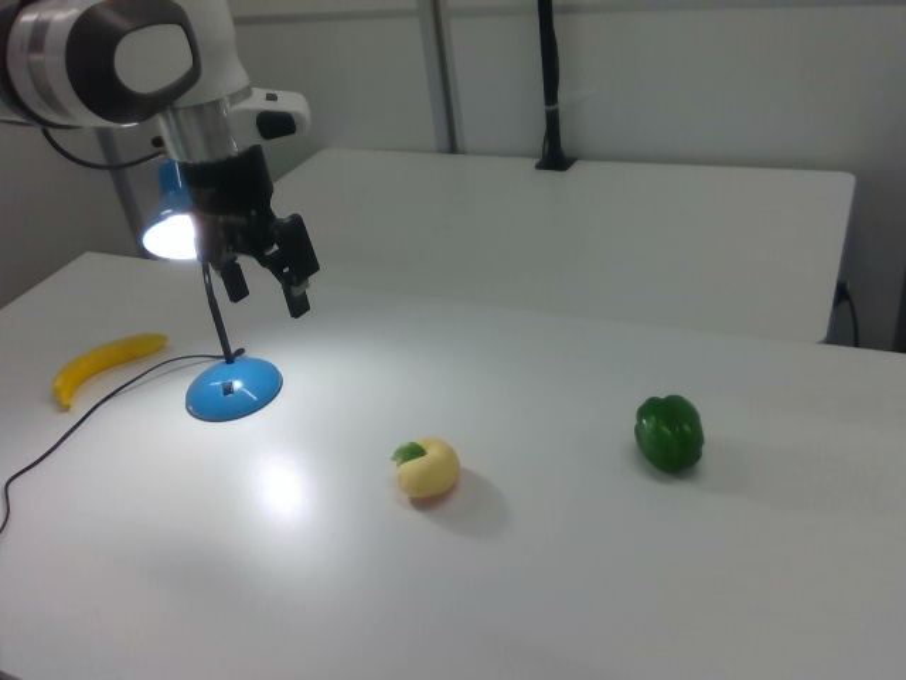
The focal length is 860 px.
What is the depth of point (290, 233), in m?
0.78
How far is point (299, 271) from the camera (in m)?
0.79
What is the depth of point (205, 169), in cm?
76.1
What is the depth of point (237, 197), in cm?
76.9
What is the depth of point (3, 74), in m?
0.66
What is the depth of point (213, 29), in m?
0.70
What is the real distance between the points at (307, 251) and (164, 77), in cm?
20.2
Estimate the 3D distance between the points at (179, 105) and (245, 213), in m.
0.11
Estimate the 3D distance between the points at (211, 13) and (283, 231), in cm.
18.9
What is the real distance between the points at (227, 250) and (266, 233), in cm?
7.9
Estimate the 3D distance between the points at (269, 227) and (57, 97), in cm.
21.1
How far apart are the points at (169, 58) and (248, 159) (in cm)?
12.5
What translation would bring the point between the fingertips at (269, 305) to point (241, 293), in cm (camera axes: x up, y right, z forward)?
1.3, -3.4, 2.2
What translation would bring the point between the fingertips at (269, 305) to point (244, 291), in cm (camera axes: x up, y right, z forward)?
1.6, -3.2, 2.5
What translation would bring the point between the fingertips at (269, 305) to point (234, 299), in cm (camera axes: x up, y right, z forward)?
0.6, -4.0, 1.6
